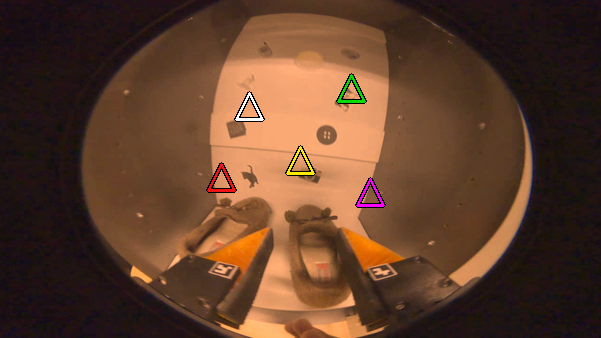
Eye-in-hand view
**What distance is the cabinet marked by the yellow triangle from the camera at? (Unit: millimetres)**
285 mm

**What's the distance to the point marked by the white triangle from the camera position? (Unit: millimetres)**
249 mm

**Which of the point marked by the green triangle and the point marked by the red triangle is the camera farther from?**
The point marked by the red triangle

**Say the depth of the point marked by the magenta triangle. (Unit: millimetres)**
299 mm

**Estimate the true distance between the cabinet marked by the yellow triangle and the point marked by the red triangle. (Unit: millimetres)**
175 mm

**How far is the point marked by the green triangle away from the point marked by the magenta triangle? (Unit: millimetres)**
247 mm

